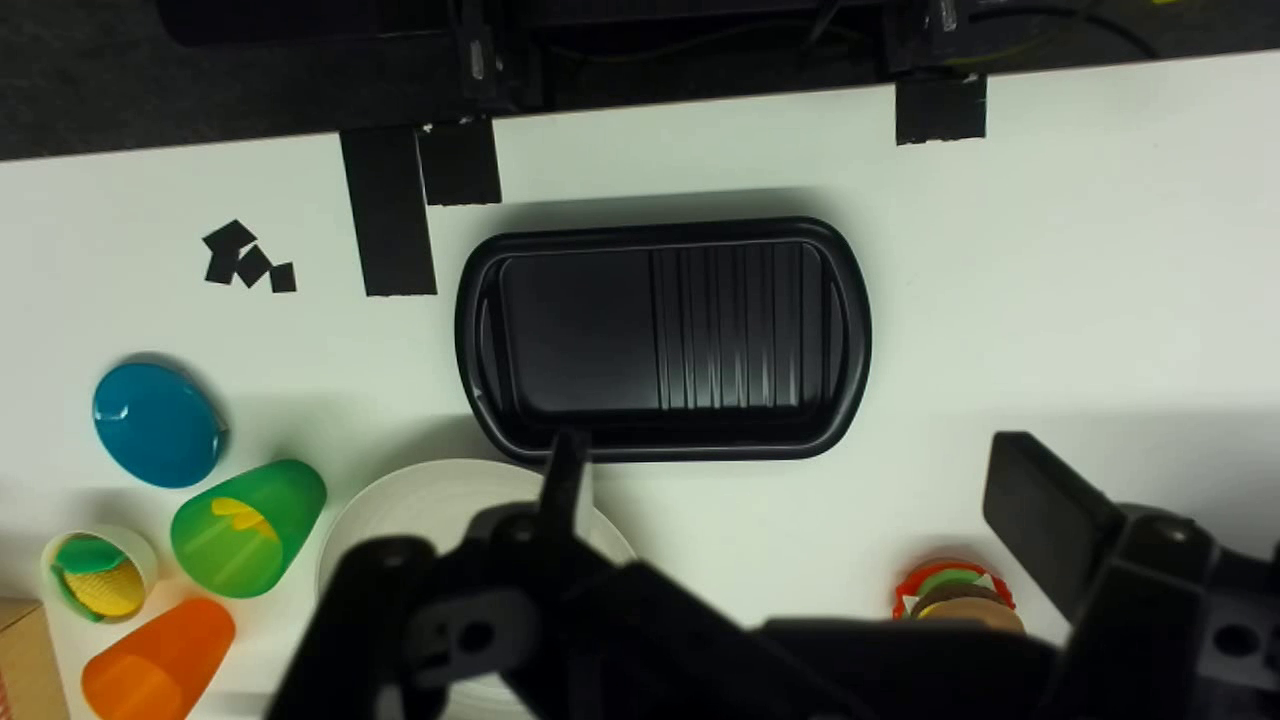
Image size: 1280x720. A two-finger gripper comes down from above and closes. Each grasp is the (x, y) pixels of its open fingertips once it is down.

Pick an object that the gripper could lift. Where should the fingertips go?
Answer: [[199, 480], [290, 582]]

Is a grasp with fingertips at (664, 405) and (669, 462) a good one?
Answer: Yes

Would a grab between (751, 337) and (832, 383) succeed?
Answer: No

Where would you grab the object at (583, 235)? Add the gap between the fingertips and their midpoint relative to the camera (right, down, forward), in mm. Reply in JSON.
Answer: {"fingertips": [[677, 395], [680, 469]], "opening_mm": 54, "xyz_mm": [24, 47, 492]}

